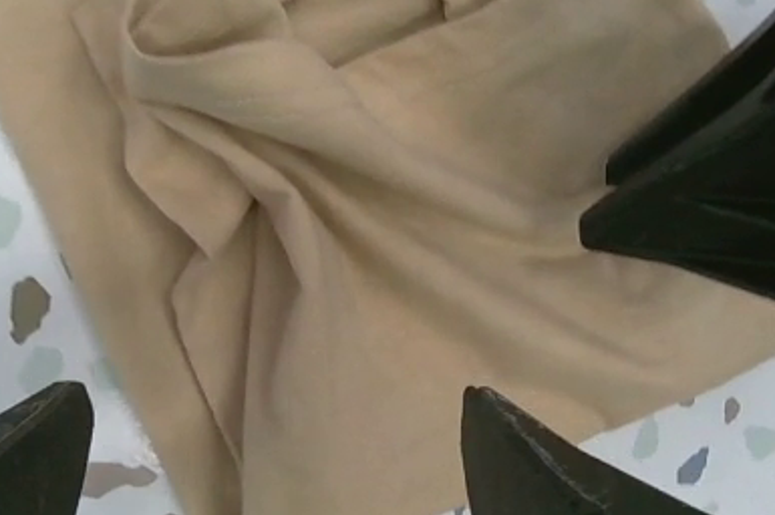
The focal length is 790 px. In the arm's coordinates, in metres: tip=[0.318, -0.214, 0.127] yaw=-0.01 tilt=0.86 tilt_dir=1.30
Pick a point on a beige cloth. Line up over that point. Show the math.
Beige cloth: at (381, 23)
Spot straight below the gripper: (190, 339)
Gap right in the image ≈ 0.066 m
Gap up in the image ≈ 0.109 m
Image right, in the arm's axes = (cos(yaw), sin(yaw)) = (cos(-0.01), sin(-0.01)) = (1.000, -0.010)
Image up, in the arm's axes = (-sin(yaw), cos(yaw)) = (0.010, 1.000)
Move = gap right × image right + gap up × image up = 0.066 × (1.000, -0.010) + 0.109 × (0.010, 1.000) = (0.067, 0.108) m
Target = tip + move = (0.318, -0.214) + (0.067, 0.108) = (0.385, -0.106) m
Distance to move = √(0.067² + 0.108²) = 0.127 m
Lined up already (within 0.02 m)? 0.127 ≥ 0.02, so no
